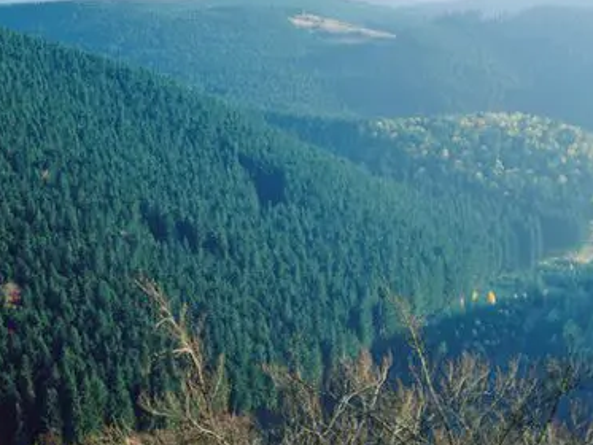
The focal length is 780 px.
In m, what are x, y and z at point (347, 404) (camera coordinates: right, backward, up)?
(1.05, -20.90, -4.52)

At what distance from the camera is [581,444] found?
21.1m

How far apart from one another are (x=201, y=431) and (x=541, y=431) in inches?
329

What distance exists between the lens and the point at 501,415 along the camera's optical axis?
24446 mm

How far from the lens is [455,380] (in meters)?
22.5

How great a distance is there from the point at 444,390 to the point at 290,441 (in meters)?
5.11

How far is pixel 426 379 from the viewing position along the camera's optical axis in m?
21.9

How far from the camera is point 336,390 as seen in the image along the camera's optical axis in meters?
22.3

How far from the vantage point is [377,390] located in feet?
67.7

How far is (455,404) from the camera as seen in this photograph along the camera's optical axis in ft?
81.3

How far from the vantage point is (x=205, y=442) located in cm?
2014

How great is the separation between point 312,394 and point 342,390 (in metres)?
2.30

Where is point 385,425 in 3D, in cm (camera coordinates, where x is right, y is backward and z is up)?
(188, -2022, -480)

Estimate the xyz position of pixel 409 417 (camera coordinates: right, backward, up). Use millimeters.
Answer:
(2639, -22022, -4980)

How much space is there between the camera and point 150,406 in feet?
68.8
